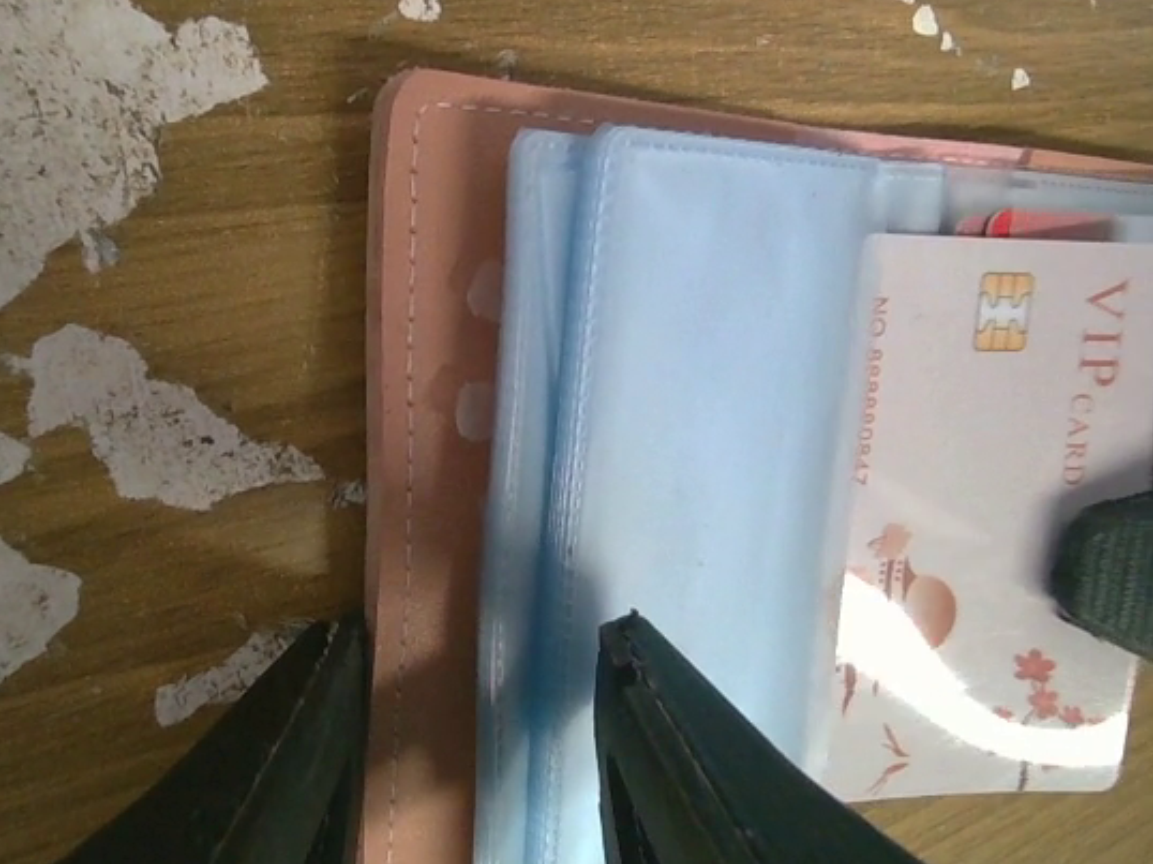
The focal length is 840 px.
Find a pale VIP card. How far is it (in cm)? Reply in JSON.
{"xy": [1006, 404], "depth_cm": 11.8}
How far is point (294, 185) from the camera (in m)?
0.086
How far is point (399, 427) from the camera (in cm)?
9.0
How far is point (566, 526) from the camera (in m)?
0.093
